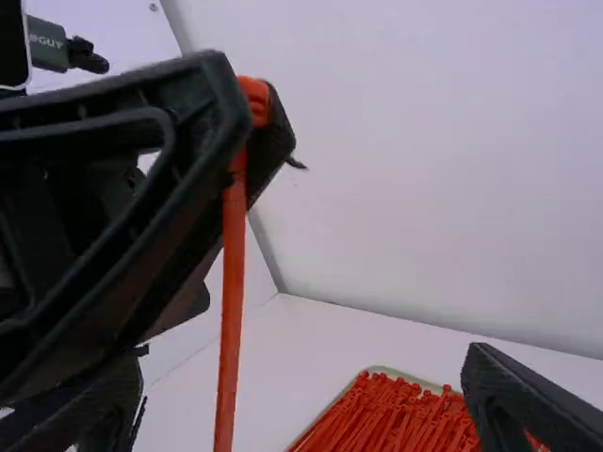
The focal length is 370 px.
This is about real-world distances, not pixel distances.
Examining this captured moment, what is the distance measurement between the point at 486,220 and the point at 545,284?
114mm

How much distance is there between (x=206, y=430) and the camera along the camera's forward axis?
0.581m

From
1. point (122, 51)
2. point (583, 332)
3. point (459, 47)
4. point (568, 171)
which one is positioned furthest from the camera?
point (122, 51)

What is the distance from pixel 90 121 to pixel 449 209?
55.2cm

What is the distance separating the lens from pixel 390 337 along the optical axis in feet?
2.132

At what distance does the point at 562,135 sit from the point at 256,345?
0.637m

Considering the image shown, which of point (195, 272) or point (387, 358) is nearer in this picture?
point (195, 272)

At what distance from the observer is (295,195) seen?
0.800 m

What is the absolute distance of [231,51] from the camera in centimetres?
75.0

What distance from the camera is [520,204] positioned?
1.574 ft

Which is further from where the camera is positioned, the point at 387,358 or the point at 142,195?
the point at 387,358

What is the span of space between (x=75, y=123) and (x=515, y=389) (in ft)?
0.325

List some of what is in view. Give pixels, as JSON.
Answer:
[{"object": "cable tie", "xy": [231, 283]}]

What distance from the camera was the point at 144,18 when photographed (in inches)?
30.27

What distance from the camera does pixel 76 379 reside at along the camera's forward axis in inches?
2.91

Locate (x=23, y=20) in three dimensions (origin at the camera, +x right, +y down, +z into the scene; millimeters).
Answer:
(-88, -66, 115)

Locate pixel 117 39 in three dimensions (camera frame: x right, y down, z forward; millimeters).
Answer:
(-372, -385, 735)

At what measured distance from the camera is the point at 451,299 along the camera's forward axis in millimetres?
616
